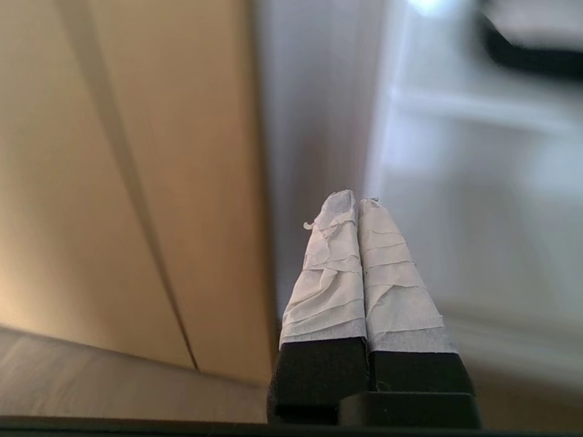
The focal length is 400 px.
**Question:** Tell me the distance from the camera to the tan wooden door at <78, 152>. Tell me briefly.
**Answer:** Roughly 0.529 meters from the viewpoint.

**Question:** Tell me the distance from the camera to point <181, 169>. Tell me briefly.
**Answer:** Roughly 0.503 meters from the viewpoint.

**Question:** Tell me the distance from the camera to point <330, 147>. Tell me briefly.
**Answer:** Roughly 0.552 meters from the viewpoint.

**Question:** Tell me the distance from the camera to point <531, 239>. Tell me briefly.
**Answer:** Roughly 0.950 meters from the viewpoint.

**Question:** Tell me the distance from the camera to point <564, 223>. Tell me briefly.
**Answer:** Roughly 0.973 meters from the viewpoint.

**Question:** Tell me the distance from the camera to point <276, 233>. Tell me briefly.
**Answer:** Roughly 0.669 meters from the viewpoint.

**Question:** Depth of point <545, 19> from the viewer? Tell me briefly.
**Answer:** Roughly 0.526 meters.

